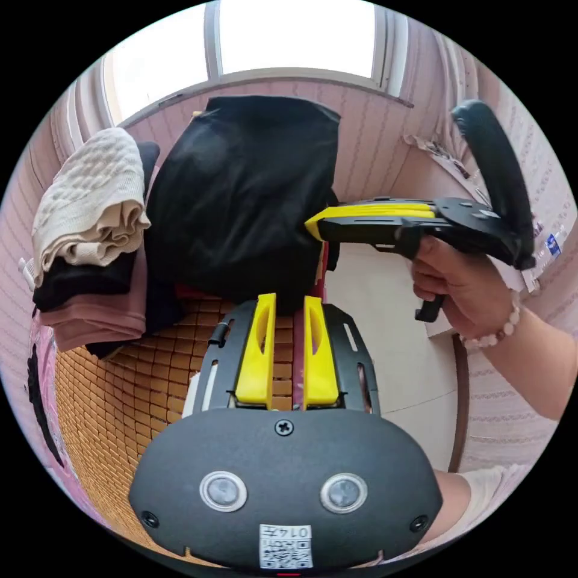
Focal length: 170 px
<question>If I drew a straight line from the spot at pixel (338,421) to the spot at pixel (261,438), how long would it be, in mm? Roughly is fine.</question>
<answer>26 mm</answer>
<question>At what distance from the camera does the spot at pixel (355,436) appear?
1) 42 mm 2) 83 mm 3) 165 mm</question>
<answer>1</answer>
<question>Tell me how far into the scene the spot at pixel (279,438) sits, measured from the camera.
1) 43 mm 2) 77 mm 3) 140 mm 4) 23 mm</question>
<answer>1</answer>
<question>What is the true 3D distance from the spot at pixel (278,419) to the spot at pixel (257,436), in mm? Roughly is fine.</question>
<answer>9 mm</answer>
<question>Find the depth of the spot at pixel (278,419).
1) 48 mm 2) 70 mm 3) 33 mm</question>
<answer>1</answer>
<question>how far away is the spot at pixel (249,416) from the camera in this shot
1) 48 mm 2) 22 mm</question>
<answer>1</answer>
